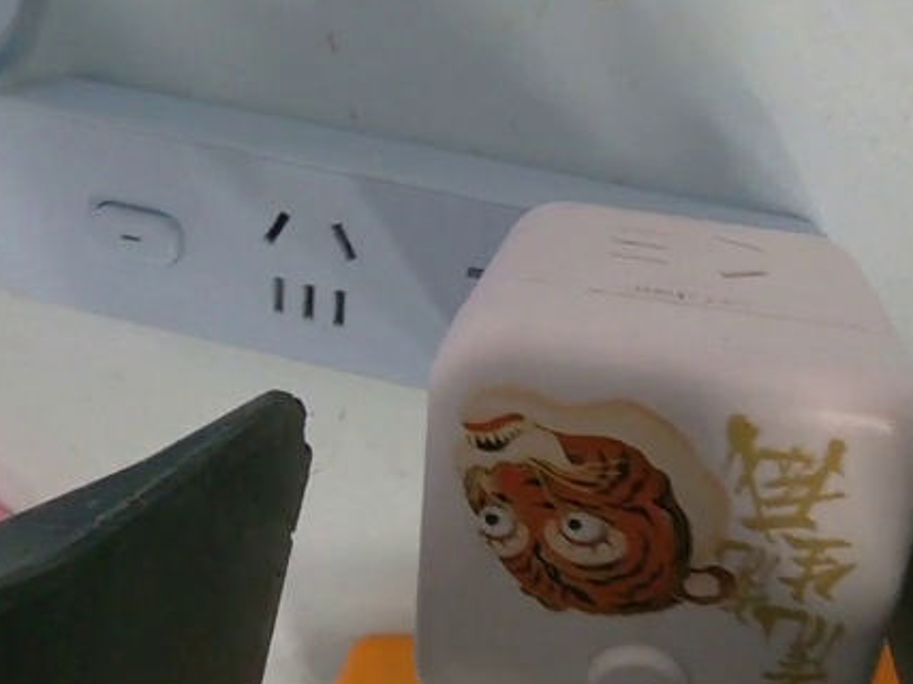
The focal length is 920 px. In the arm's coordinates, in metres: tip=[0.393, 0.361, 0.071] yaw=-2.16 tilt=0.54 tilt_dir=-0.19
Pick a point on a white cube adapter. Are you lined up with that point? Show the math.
White cube adapter: at (687, 432)
Where the gripper would land: (575, 413)
Gap right in the picture ≈ 0.022 m
Gap up in the picture ≈ 0.024 m (measured in the arm's xy plane; from this camera angle, the point appears below the landing spot)
Picture right, in the arm's axes = (cos(yaw), sin(yaw)) = (cos(-2.16), sin(-2.16)) = (-0.556, -0.831)
Picture up, in the arm's axes = (-sin(yaw), cos(yaw)) = (0.831, -0.556)
Move = gap right × picture right + gap up × picture up = 0.022 × (-0.556, -0.831) + 0.024 × (0.831, -0.556) = (0.008, -0.032) m
Goal = tip + move = (0.393, 0.361) + (0.008, -0.032) = (0.401, 0.329) m
Distance to move = √(0.008² + (-0.032)²) = 0.033 m
Lined up (within 0.02 m)? 0.033 ≥ 0.02, so no
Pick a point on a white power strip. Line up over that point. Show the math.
White power strip: at (285, 238)
Where the gripper would land: (575, 413)
Gap right in the picture ≈ -0.063 m
Gap up in the picture ≈ 0.018 m
Picture right, in the arm's axes = (cos(yaw), sin(yaw)) = (cos(-2.16), sin(-2.16)) = (-0.556, -0.831)
Picture up, in the arm's axes = (-sin(yaw), cos(yaw)) = (0.831, -0.556)
Move = gap right × picture right + gap up × picture up = -0.063 × (-0.556, -0.831) + 0.018 × (0.831, -0.556) = (0.050, 0.042) m
Goal = tip + move = (0.393, 0.361) + (0.050, 0.042) = (0.443, 0.403) m
Distance to move = √(0.050² + 0.042²) = 0.065 m
Lined up before the move (within 0.02 m)? 0.065 ≥ 0.02, so no
